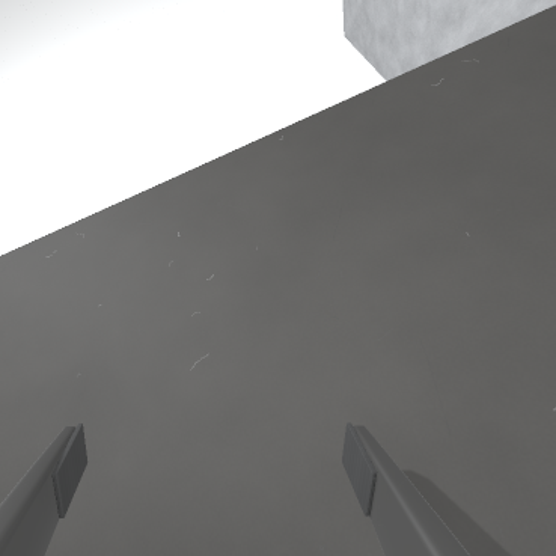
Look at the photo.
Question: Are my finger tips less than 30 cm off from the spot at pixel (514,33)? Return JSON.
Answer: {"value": true}

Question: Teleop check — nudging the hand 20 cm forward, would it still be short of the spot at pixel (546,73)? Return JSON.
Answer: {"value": false}

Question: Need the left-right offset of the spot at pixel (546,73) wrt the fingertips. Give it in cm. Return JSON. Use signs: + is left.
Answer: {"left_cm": -13.1}

